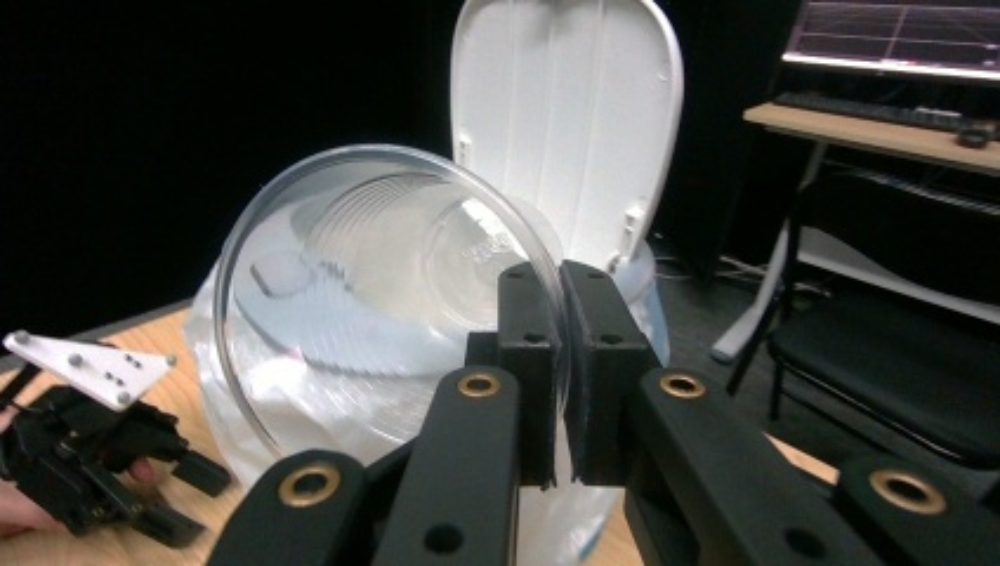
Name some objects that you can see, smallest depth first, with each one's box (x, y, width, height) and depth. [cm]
- clear plastic bag: [184, 276, 436, 290]; 26.4 cm
- black chair: [726, 172, 274, 297]; 88.8 cm
- wooden desk: [712, 104, 288, 257]; 108.1 cm
- black keyboard: [774, 92, 207, 40]; 123.9 cm

